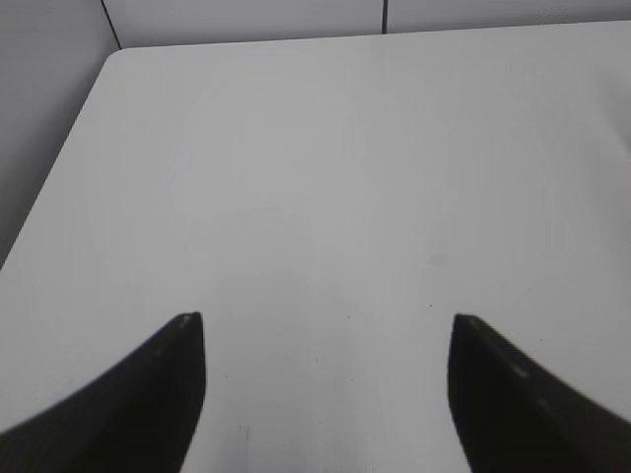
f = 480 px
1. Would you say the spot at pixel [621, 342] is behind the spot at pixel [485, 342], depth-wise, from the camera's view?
Yes
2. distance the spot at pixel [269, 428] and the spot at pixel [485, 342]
255 millimeters
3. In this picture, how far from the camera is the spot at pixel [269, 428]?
320 millimeters
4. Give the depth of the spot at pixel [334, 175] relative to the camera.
484 millimeters
